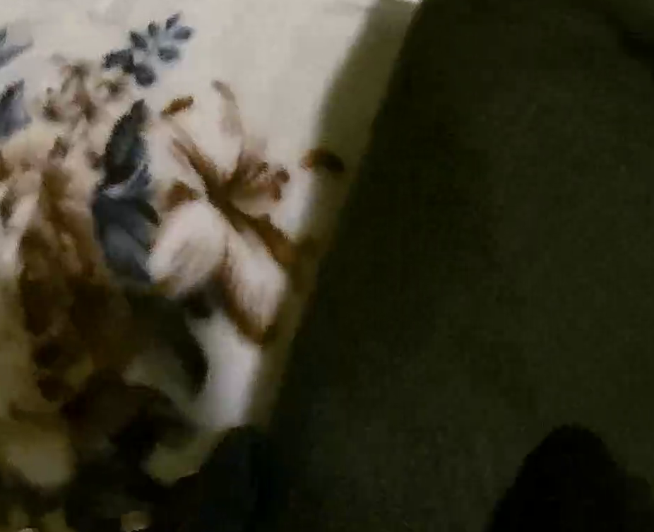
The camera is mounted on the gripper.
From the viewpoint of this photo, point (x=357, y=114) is 0.140 meters away.
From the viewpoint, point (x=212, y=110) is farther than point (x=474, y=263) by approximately 0.030 meters.
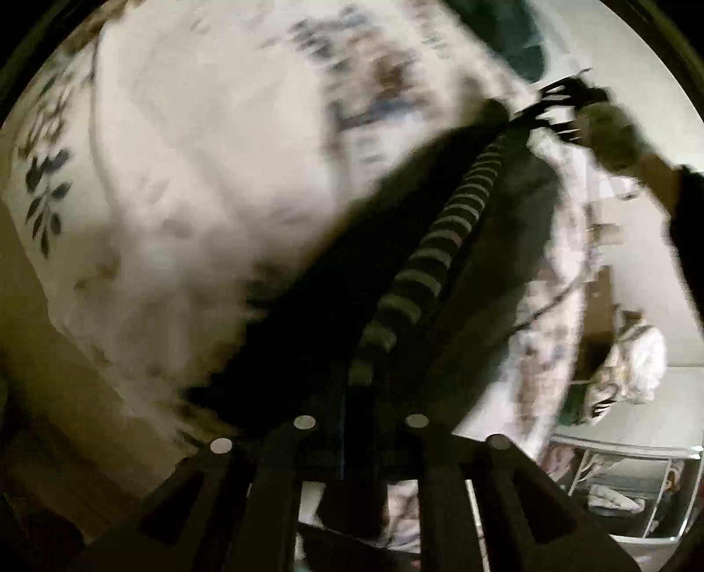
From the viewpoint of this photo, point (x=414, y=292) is 0.130 meters away.
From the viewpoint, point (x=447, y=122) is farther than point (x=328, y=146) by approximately 0.084 meters.
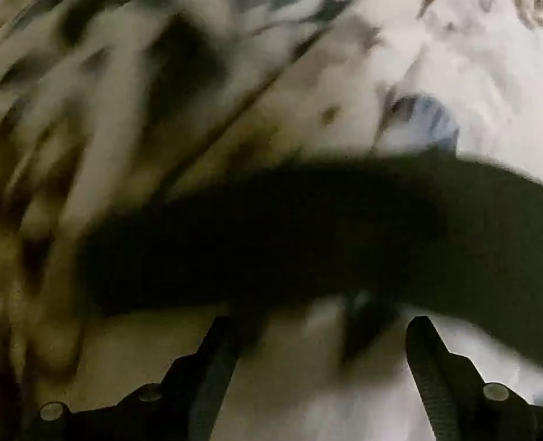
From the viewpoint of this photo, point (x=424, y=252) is 0.114 meters away.
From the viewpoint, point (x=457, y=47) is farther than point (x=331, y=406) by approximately 0.040 meters.
